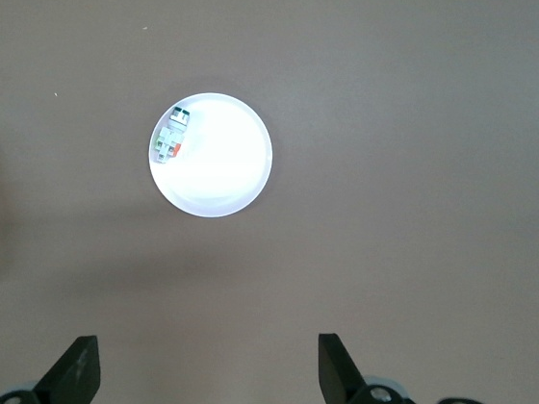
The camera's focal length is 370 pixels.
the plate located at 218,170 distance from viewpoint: 57.6 centimetres.
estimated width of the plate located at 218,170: 18.3 centimetres.
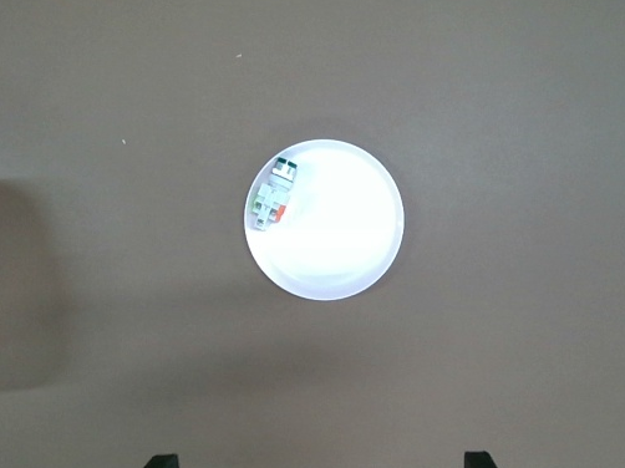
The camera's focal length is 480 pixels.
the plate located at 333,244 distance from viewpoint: 57.6 centimetres.
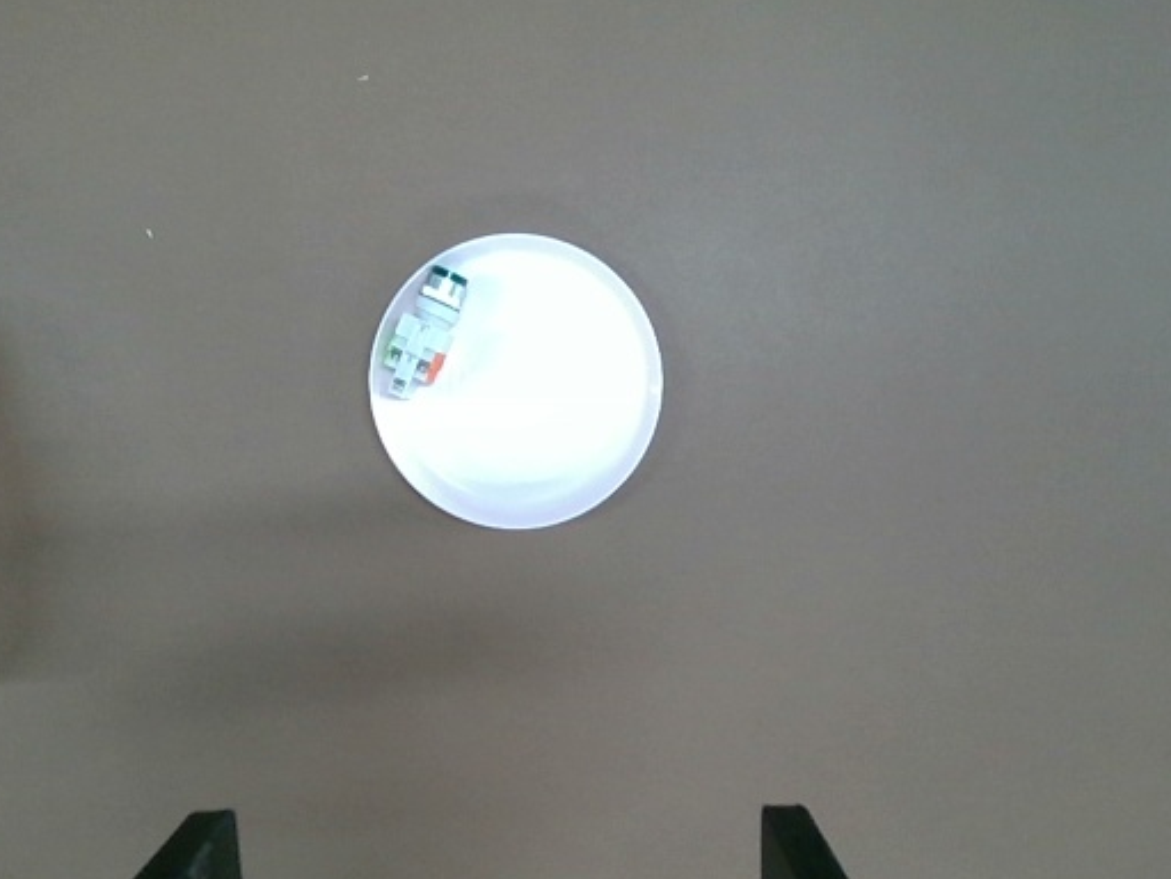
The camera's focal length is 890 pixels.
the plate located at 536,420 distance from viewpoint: 57.6 centimetres.
